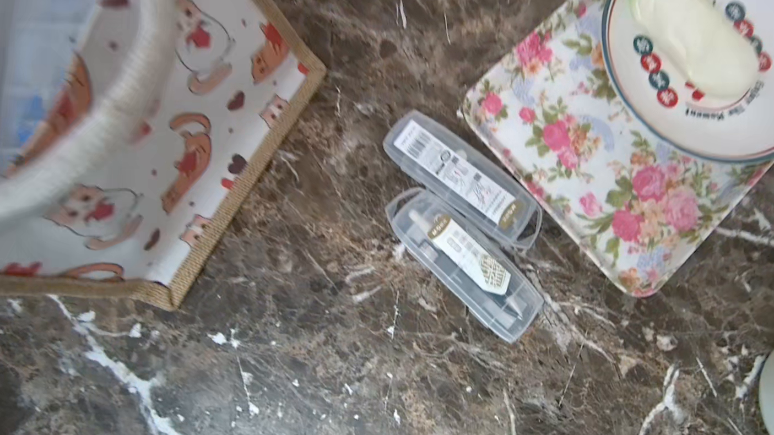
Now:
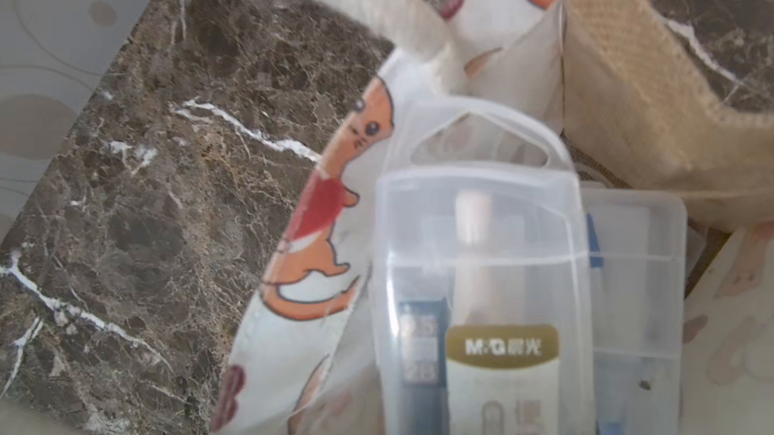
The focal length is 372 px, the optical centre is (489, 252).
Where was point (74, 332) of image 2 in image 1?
out of view
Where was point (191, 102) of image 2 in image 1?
out of view
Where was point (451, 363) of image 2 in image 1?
out of view
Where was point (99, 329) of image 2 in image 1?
out of view
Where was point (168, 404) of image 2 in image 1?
out of view
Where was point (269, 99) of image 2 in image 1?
out of view
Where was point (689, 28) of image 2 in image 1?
out of view
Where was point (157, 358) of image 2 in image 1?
out of view
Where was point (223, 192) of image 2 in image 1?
out of view
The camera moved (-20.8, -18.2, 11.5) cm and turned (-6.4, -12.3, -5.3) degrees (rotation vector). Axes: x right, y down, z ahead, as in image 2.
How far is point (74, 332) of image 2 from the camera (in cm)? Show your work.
Same point in image 1: out of view, so can't triangulate
Depth by eye ≈ 28.4 cm
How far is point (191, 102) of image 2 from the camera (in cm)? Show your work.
Same point in image 1: out of view, so can't triangulate
Depth by eye ≈ 27.8 cm
